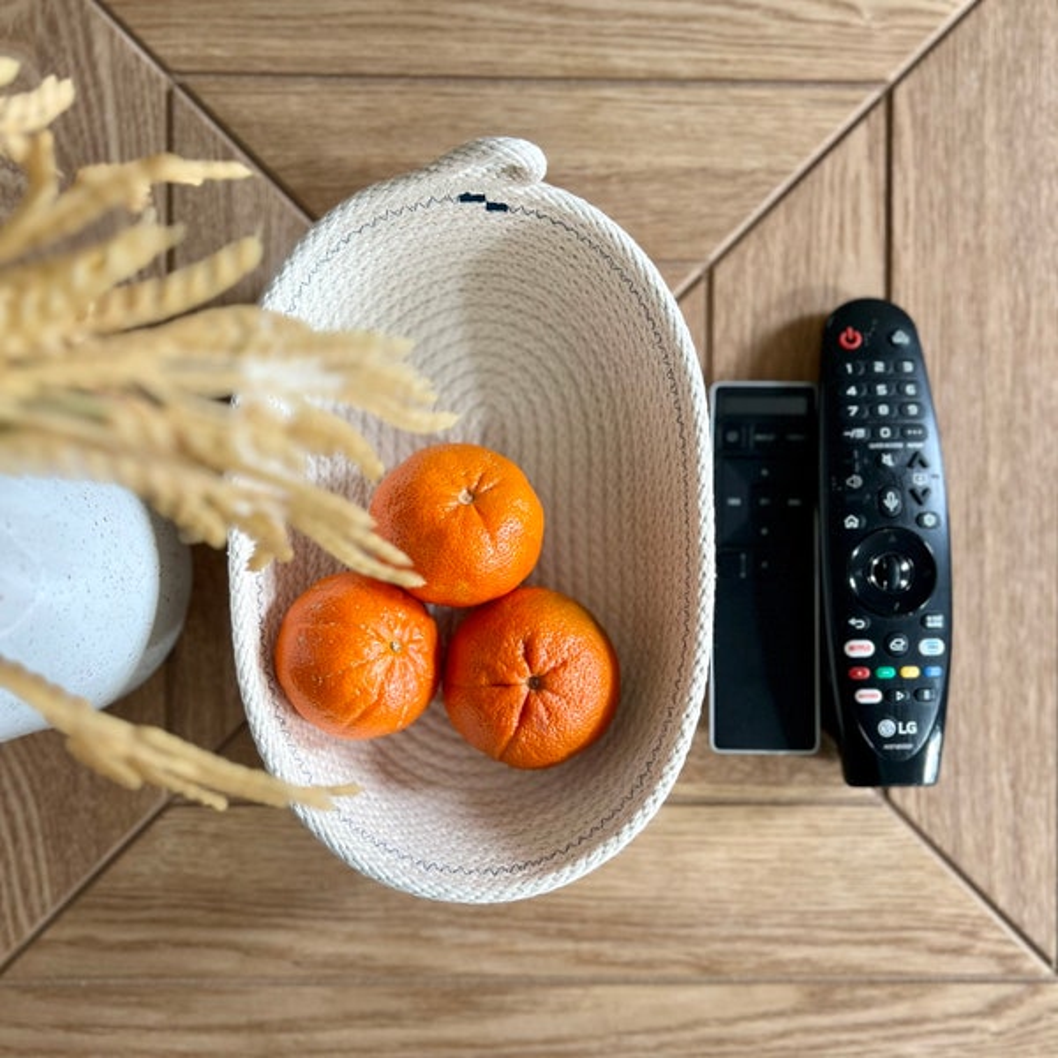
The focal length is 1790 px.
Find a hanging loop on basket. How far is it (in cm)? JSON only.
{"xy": [492, 161], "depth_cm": 65.0}
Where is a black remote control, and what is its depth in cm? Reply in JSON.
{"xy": [884, 549], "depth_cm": 73.1}
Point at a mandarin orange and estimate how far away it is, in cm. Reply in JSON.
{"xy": [531, 678], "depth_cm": 65.7}
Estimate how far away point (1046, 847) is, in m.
0.756
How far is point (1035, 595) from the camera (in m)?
0.755
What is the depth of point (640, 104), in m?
0.745
